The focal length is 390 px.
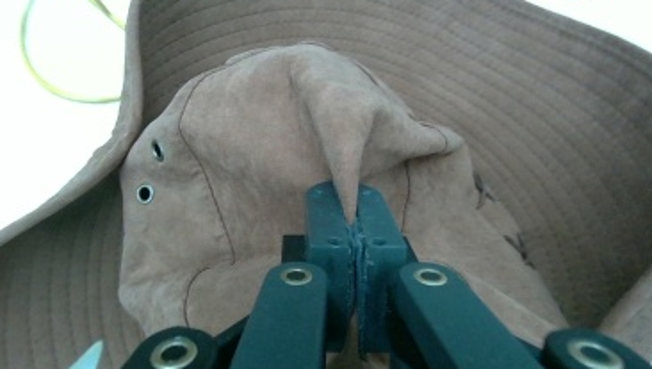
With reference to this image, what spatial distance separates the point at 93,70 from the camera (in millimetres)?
311

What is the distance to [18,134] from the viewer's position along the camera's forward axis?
0.297 meters

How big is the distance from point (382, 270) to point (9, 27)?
0.409 metres

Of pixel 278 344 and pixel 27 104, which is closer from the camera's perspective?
pixel 278 344

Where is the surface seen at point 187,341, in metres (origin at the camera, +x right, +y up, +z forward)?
(-0.021, -0.024, 0.057)

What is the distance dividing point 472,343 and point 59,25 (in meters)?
0.403

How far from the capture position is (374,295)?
0.082m

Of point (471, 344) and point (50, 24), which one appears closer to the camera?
point (471, 344)

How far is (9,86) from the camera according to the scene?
308mm

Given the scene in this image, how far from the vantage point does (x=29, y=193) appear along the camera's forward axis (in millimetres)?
284

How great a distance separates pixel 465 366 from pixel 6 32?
433mm

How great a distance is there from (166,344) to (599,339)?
65 mm

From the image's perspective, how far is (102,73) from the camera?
31.0 centimetres

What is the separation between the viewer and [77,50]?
317 mm

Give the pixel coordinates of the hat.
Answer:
(223, 198)

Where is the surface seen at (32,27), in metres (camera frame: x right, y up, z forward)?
(-0.257, 0.137, 0.325)

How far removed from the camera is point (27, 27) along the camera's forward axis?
1.065ft
